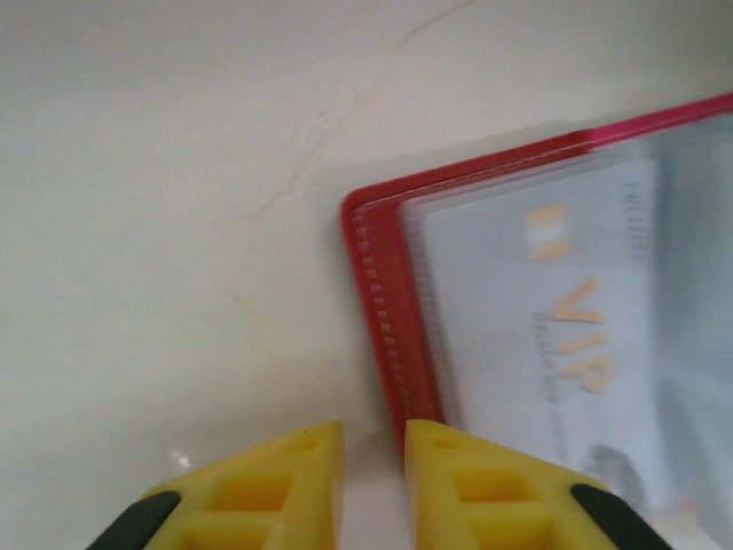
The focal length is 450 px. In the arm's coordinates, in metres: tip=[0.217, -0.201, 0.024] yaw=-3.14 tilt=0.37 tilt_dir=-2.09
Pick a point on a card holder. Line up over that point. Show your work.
Card holder: pixel (384, 287)
Spot straight below the gripper: (365, 418)
Offset right in the picture: about 0.004 m
Offset up in the picture: about 0.031 m
Picture right, in the arm's axes = (cos(yaw), sin(yaw)) = (cos(-3.14), sin(-3.14)) = (-1.000, -0.002)
Picture up, in the arm's axes = (-sin(yaw), cos(yaw)) = (0.002, -1.000)
Move = offset right * picture right + offset up * picture up = 0.004 * (-1.000, -0.002) + 0.031 * (0.002, -1.000) = (-0.004, -0.031) m
Goal = tip + move = (0.217, -0.201) + (-0.004, -0.031) = (0.213, -0.232) m
Length of the move = sqrt((-0.004)^2 + (-0.031)^2) = 0.031 m
Already lined up (within 0.02 m)? 0.031 >= 0.02, so no
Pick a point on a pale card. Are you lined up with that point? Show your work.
Pale card: pixel (538, 331)
Spot straight below the gripper: (365, 418)
Offset right in the picture: about 0.041 m
Offset up in the picture: about 0.020 m
Picture right, in the arm's axes = (cos(yaw), sin(yaw)) = (cos(-3.14), sin(-3.14)) = (-1.000, -0.002)
Picture up, in the arm's axes = (-sin(yaw), cos(yaw)) = (0.002, -1.000)
Move = offset right * picture right + offset up * picture up = 0.041 * (-1.000, -0.002) + 0.020 * (0.002, -1.000) = (-0.041, -0.020) m
Goal = tip + move = (0.217, -0.201) + (-0.041, -0.020) = (0.176, -0.221) m
Length of the move = sqrt((-0.041)^2 + (-0.020)^2) = 0.046 m
Lined up (within 0.02 m)? 0.046 >= 0.02, so no
